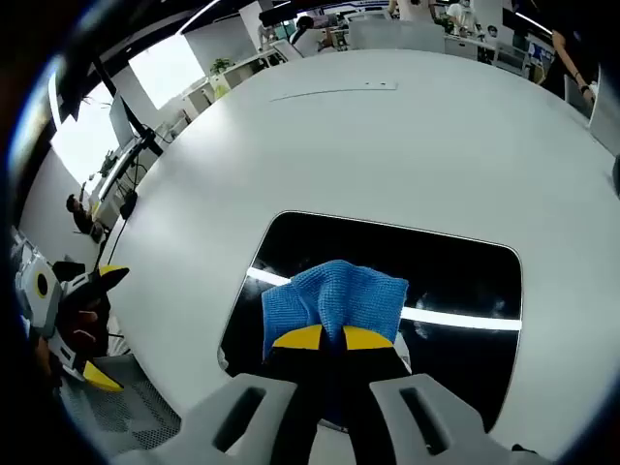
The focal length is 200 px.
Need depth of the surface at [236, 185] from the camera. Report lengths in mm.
253 mm.

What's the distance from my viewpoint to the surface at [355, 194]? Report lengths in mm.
192 mm.

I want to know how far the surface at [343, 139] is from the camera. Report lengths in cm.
24.4 cm.

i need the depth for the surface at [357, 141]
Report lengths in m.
0.236 m.

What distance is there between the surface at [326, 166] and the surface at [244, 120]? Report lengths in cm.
30.3 cm.

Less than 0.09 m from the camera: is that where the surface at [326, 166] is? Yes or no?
No.

